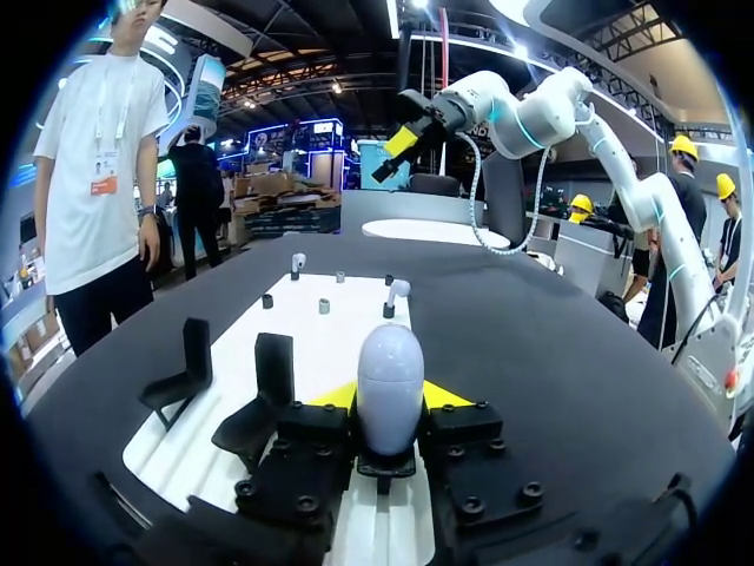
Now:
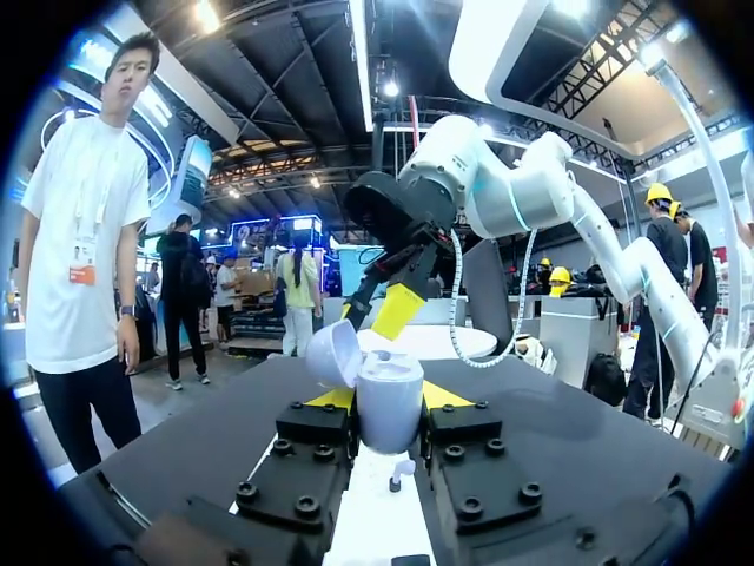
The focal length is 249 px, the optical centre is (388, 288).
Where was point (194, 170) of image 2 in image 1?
[207, 86]
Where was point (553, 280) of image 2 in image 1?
[574, 205]
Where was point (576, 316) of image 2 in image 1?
[592, 247]
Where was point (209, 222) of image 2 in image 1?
[224, 134]
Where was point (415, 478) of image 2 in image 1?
[412, 314]
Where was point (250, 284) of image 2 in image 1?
[268, 186]
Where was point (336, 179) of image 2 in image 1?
[359, 85]
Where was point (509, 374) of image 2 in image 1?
[517, 263]
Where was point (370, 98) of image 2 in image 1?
[396, 7]
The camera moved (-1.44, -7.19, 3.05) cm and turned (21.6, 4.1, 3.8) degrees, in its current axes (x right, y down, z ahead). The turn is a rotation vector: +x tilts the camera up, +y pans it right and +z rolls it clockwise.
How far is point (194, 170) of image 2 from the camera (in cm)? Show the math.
In image 1: (207, 86)
Lens distortion: too large to triangulate
Estimated depth ≈ 229.4 cm
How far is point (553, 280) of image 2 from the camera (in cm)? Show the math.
In image 1: (574, 205)
Lens distortion: too large to triangulate
Estimated depth ≈ 182.2 cm
